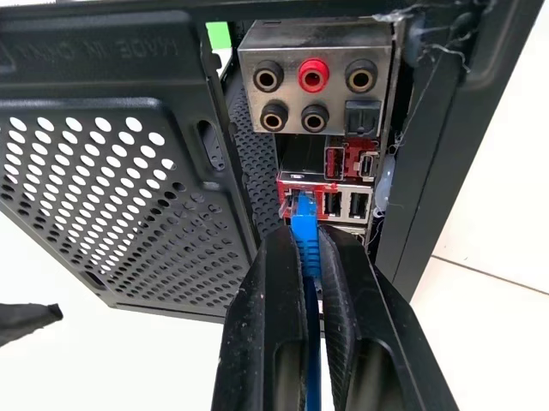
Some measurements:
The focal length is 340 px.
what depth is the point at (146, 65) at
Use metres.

Around 0.093 metres

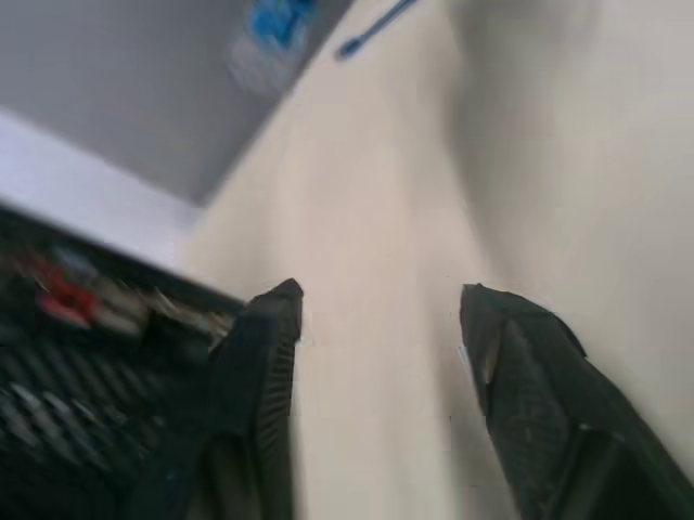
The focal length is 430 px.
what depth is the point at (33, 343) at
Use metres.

Around 0.172 metres

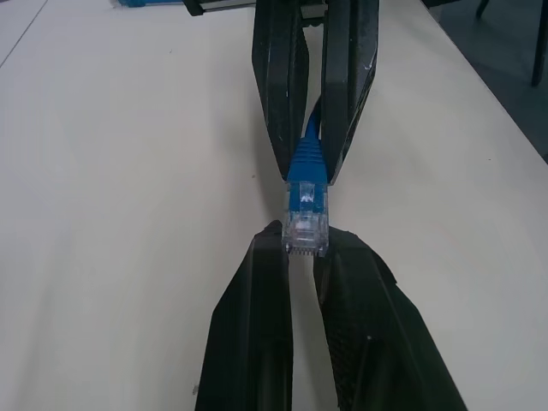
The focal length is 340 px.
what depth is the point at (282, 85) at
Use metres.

Around 0.099 metres

